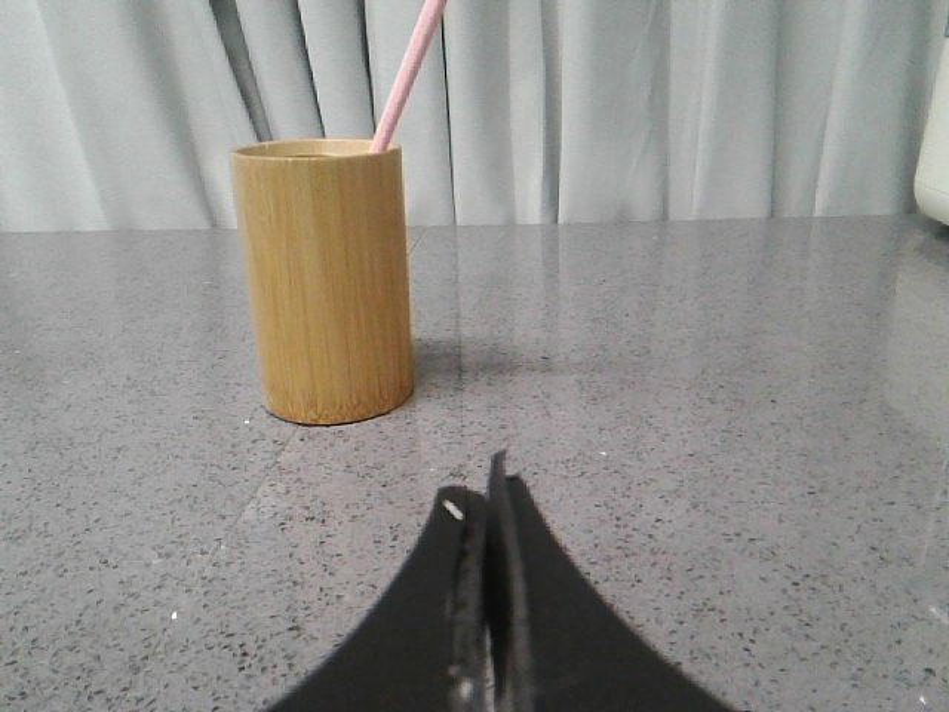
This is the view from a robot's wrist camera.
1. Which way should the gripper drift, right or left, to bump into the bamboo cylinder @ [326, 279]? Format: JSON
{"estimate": "left"}
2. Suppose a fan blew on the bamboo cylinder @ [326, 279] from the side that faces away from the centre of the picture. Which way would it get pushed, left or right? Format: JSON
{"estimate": "right"}
